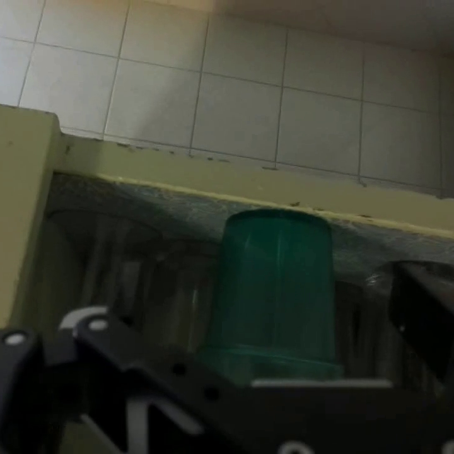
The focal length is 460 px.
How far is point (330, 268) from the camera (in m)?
0.266
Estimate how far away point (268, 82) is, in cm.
60.6
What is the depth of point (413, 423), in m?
0.085
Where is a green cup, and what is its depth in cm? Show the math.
Location: (278, 284)
Edges: (213, 297), (334, 292)
Size in pixels = √((334 − 213)² + (297 − 292)²) = 121 px
Actual size ≈ 6.8 cm
Distance = focal length × actual size ÷ size in pixels = 460 × 6.8 ÷ 121 = 25.9 cm
